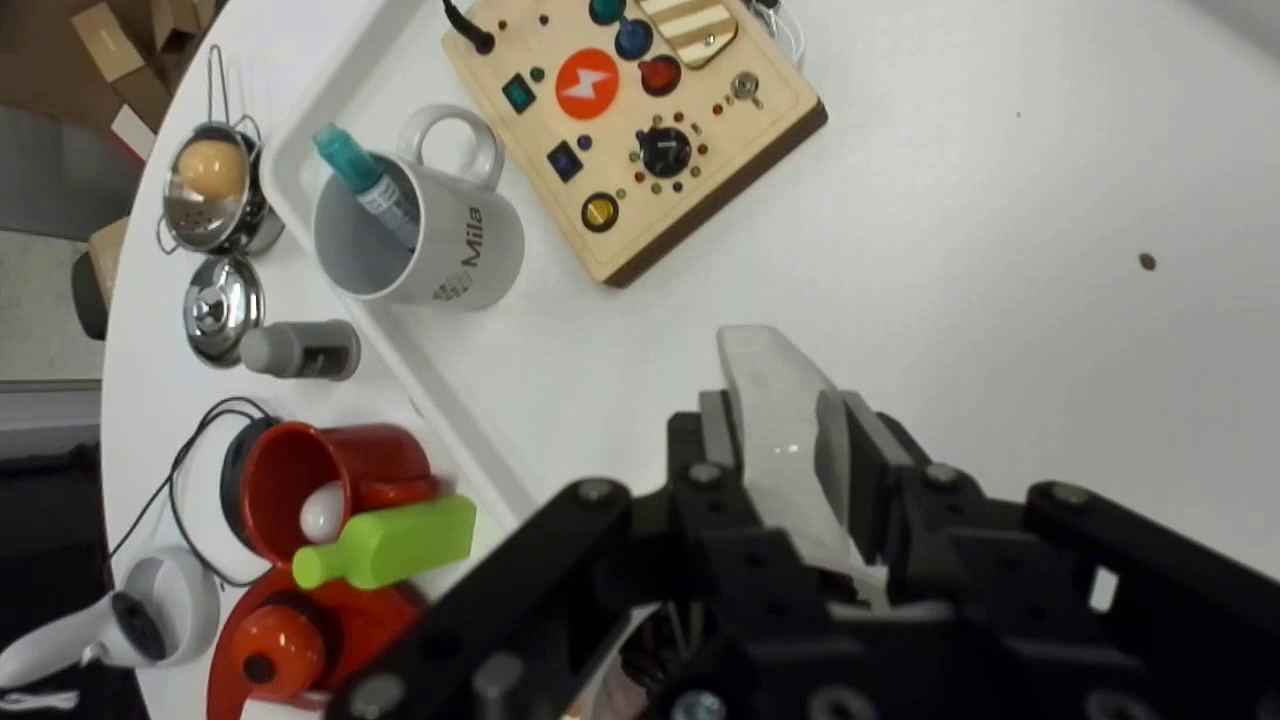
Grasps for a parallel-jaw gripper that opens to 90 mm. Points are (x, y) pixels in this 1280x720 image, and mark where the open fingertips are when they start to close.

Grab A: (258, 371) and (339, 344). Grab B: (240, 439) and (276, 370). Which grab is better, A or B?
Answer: A

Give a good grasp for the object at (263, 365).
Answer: [[296, 393], [299, 306]]

